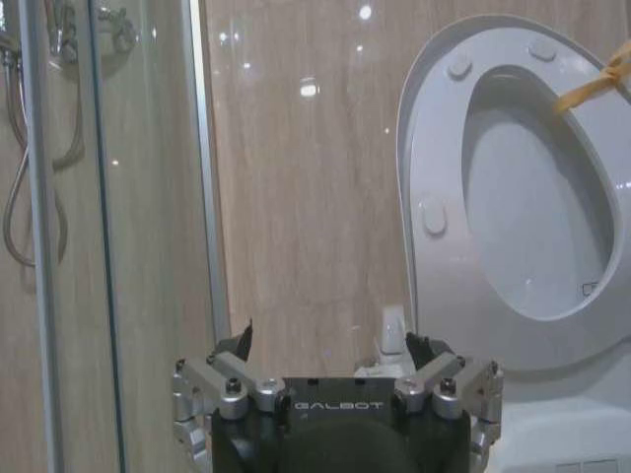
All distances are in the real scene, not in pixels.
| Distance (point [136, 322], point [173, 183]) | 10 inches |
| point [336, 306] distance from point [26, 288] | 32 inches |
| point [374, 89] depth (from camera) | 32 inches |
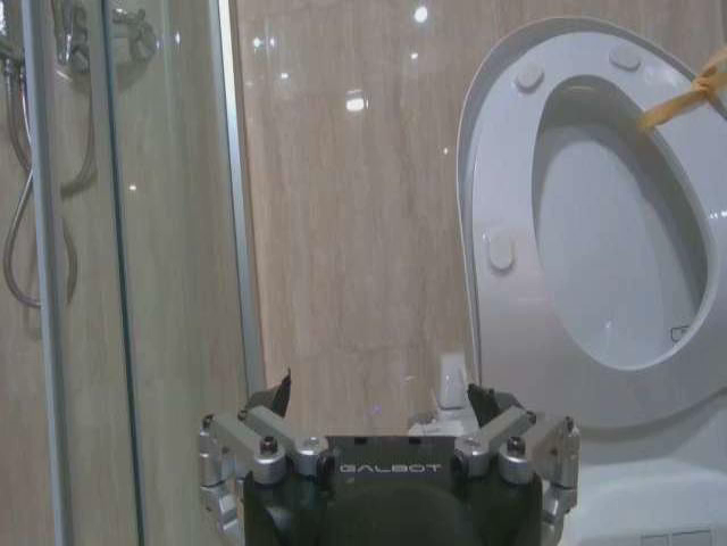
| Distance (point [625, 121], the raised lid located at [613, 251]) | 6 inches |
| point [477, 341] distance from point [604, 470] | 8 inches |
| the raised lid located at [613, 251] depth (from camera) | 21 inches |
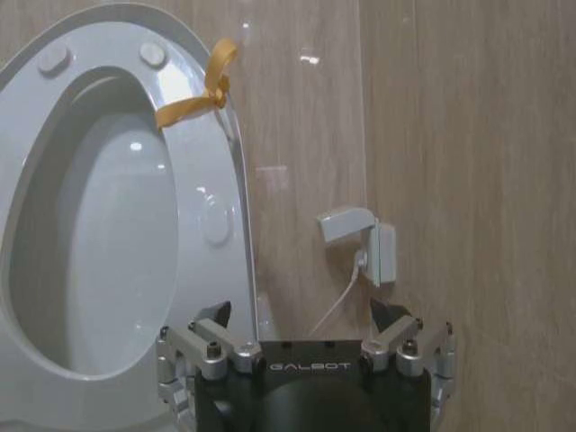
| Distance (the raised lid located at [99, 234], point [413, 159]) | 21 inches |
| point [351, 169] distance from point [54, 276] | 22 inches |
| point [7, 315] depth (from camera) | 13 inches |
